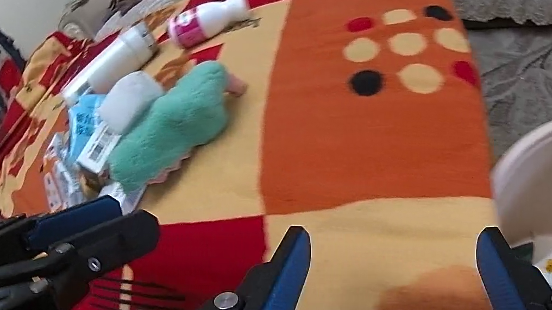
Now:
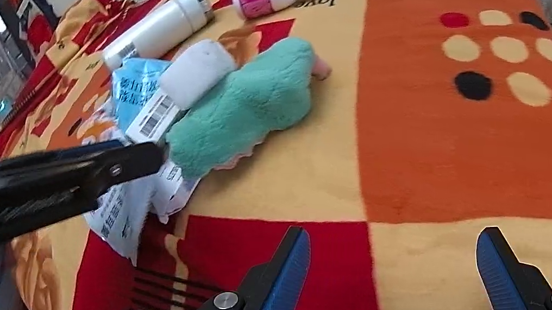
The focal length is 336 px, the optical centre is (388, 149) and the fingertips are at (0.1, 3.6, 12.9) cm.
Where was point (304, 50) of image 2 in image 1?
[214, 71]
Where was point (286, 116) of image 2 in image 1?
[204, 132]
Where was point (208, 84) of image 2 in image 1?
[136, 110]
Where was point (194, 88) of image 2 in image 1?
[125, 115]
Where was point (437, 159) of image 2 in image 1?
[327, 154]
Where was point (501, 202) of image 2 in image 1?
[384, 185]
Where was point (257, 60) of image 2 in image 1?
[177, 85]
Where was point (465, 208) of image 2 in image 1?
[350, 194]
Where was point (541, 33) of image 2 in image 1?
[444, 24]
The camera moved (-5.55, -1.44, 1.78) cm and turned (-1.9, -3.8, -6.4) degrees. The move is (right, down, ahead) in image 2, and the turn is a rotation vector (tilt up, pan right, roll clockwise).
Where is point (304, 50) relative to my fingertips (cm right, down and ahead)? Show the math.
Match in image 1: (214, 71)
Lens distortion: too large to triangulate
Depth ≈ 23.0 cm
Right of the camera ≈ -6.1 cm
Down from the camera ≈ -7.2 cm
Offset = (right, down, depth) - fingertips = (-6.1, -7.2, 23.0) - (0.1, 3.6, 12.9) = (-6.2, -10.8, 10.1) cm
Between the fingers? no
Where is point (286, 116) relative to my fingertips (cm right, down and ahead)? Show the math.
Match in image 1: (204, 132)
Lens distortion: too large to triangulate
Depth ≈ 22.5 cm
Right of the camera ≈ -7.1 cm
Down from the camera ≈ -2.3 cm
Offset = (right, down, depth) - fingertips = (-7.1, -2.3, 22.5) - (0.1, 3.6, 12.9) = (-7.2, -5.9, 9.6) cm
Between the fingers? no
